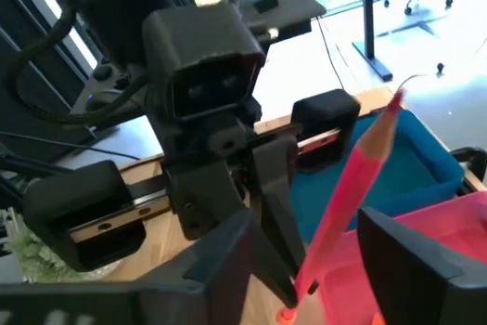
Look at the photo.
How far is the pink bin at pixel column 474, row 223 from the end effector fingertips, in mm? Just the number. 421
